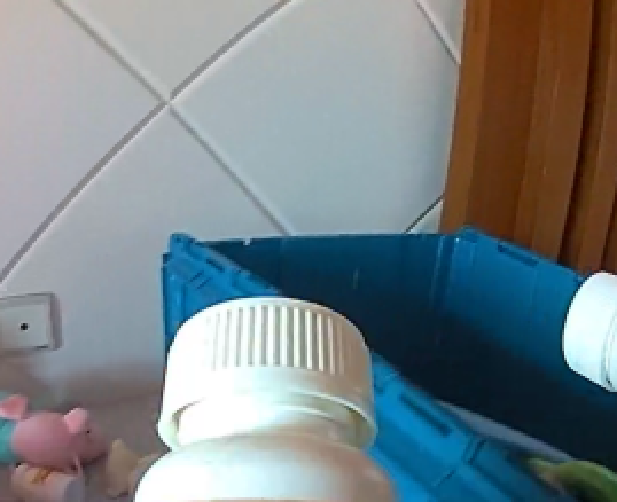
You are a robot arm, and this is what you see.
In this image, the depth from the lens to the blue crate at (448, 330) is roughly 68.8cm.
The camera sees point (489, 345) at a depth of 63.7cm.
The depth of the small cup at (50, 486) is 48.8cm.
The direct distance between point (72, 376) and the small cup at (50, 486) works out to 24.4cm.
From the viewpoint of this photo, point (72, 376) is 71.3cm away.
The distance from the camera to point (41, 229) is 65.3cm.
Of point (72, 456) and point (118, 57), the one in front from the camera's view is point (72, 456).
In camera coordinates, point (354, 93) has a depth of 80.4cm.
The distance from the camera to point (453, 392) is 67.2cm.
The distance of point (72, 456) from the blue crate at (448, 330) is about 49.0cm.
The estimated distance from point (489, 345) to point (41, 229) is 58.7cm.
